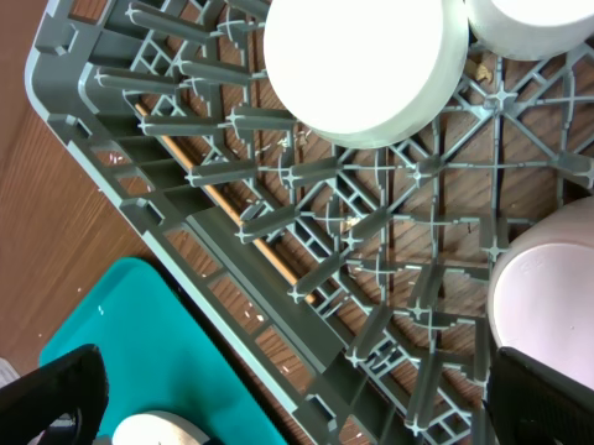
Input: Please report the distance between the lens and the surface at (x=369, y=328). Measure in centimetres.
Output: Depth: 27.0 cm.
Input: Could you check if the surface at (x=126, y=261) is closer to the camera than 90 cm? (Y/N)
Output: Y
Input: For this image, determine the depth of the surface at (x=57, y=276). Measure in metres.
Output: The camera is 0.511 m from the surface at (x=57, y=276).
